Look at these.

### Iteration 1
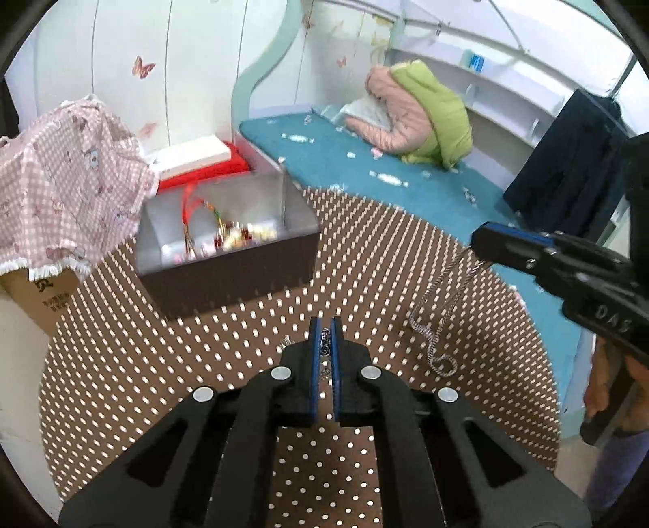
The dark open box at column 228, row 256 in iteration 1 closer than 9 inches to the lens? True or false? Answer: True.

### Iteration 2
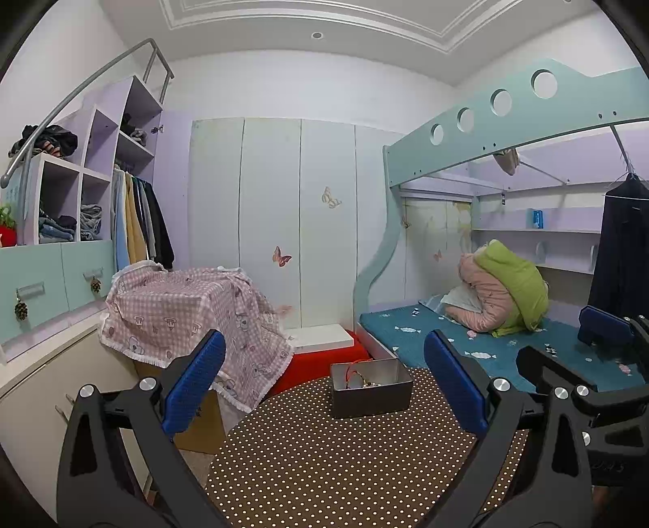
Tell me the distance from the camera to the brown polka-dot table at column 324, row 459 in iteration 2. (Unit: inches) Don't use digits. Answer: Eleven inches.
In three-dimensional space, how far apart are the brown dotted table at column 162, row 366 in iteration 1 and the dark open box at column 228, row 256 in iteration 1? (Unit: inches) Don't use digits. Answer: Four inches.
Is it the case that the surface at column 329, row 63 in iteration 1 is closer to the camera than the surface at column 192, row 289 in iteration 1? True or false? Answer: False.
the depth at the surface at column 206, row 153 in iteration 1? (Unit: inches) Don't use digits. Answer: Forty inches.
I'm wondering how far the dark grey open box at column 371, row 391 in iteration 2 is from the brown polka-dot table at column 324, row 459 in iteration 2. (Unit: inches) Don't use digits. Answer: Six inches.
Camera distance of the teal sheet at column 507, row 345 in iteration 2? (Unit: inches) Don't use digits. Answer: Forty inches.
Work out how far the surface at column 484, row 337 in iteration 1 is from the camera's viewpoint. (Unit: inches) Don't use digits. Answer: Eight inches.
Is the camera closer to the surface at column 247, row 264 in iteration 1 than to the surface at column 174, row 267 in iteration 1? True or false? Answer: False.
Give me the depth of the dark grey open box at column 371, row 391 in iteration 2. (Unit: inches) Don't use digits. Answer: Fifteen inches.
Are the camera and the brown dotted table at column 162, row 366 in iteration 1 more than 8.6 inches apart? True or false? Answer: False.
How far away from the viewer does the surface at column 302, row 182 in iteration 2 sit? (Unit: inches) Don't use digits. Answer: Sixty-two inches.
